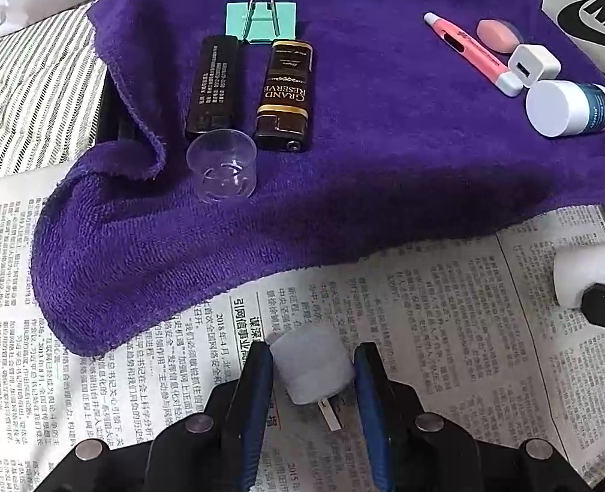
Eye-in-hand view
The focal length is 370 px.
Prompt: From the camera's viewpoint, is the newspaper seen at 438,323 closer in than the blue-and-white jar seen at 570,107? Reply YES or NO.
Response: YES.

Prompt: Is it the point at 20,241 or the pink pen seen at 468,50 that's farther from the camera?
Response: The pink pen seen at 468,50.

Prompt: the point at 343,441 vs the point at 423,147, which is further away
Response: The point at 423,147.

Prompt: Between the point at 500,457 and the white charger cube seen at 534,62, what's closest to the camera?
Response: The point at 500,457.

Prompt: Looking at this photo, what's the depth of the binder clip seen at 261,17, in centimeters? Roughly is fine. Say it as you would aloud.
Response: Nineteen centimetres.

Prompt: Need depth of the point at 505,145 from the camera. (in centimeters) Roughly is fine. Say it as you would aloud.
Response: Eighteen centimetres.

